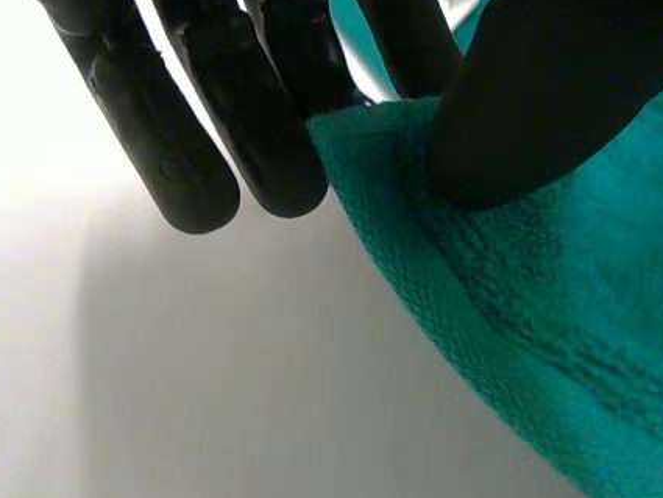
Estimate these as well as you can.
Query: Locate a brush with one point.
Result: not in the image
Query: Any table in view? Answer yes or no.
Result: yes
Query: Straight-line distance, the surface at <36, 291> to the surface at <55, 344>? (in m)
Result: 0.025 m
